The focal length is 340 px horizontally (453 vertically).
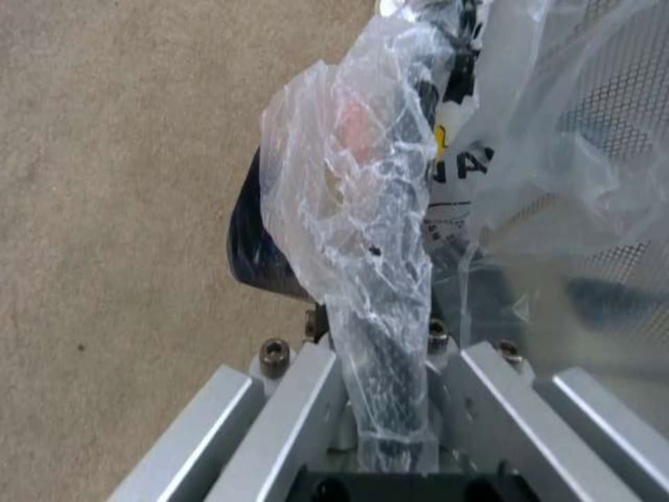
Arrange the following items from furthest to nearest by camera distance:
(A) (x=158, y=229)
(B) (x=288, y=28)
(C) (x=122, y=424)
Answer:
(B) (x=288, y=28), (A) (x=158, y=229), (C) (x=122, y=424)

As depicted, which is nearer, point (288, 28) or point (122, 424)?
point (122, 424)

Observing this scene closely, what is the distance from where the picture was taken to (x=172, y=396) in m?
0.407

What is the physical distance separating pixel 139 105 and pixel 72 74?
0.324 ft

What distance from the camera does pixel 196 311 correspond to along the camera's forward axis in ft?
1.426

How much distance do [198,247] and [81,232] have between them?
137 millimetres

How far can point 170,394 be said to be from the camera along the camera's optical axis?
0.406 meters

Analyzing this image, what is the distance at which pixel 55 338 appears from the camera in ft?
1.257

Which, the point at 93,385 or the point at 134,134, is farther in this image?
the point at 134,134

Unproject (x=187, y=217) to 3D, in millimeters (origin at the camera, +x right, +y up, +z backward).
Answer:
(-199, 35, -457)

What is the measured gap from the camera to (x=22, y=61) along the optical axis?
468 mm

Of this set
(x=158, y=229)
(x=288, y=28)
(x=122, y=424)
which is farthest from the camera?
(x=288, y=28)

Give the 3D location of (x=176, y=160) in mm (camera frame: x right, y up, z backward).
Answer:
(-221, 97, -472)

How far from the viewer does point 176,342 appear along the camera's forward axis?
42.1cm

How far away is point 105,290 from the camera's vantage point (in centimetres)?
40.7

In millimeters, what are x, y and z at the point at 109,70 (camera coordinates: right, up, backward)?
(-325, 197, -484)

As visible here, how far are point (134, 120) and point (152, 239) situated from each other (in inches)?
5.44

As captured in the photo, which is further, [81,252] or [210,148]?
[210,148]

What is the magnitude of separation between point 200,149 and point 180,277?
140 millimetres

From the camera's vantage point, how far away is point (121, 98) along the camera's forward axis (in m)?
0.477

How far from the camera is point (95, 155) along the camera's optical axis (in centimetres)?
45.0

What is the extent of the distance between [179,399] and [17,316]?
0.193 meters

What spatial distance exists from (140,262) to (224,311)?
0.374 feet
